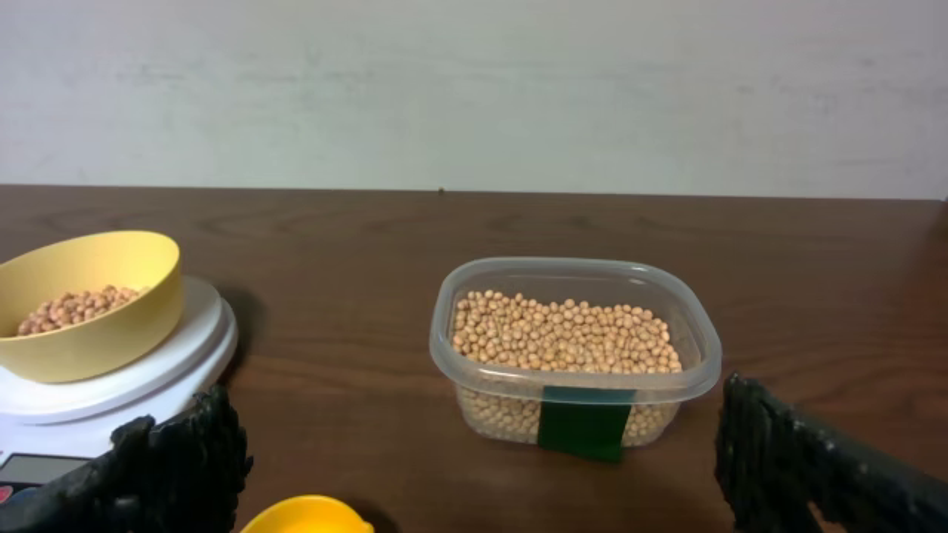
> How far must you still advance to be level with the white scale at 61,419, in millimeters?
The white scale at 61,419 is 138 millimeters ahead.
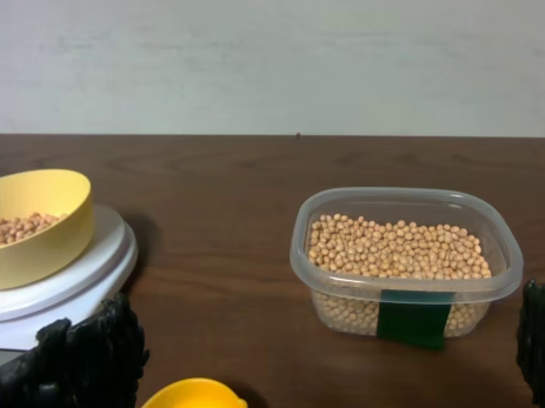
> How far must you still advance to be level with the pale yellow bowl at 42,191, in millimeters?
The pale yellow bowl at 42,191 is 238 millimeters ahead.
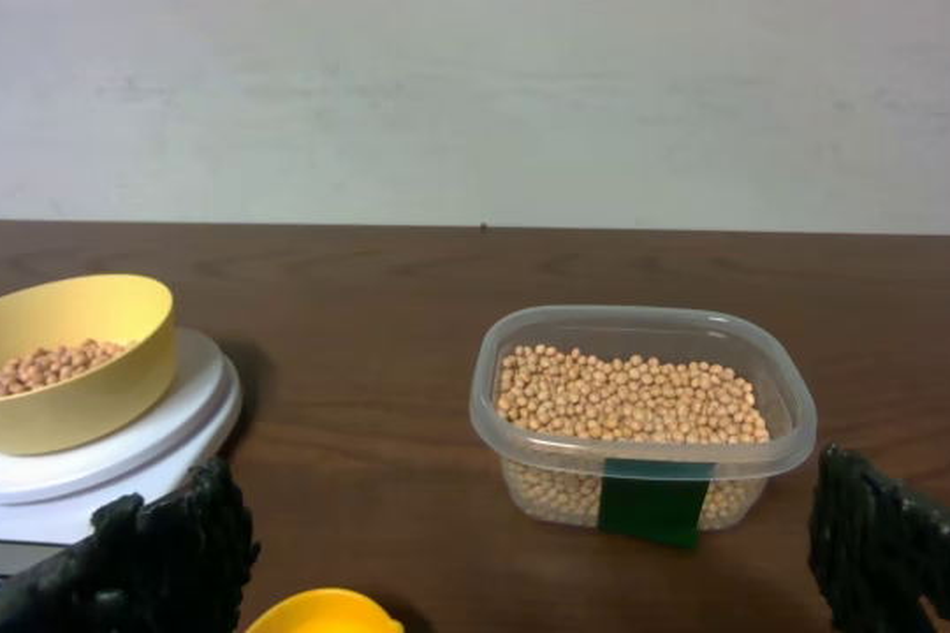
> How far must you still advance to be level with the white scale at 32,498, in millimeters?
The white scale at 32,498 is 138 millimeters ahead.
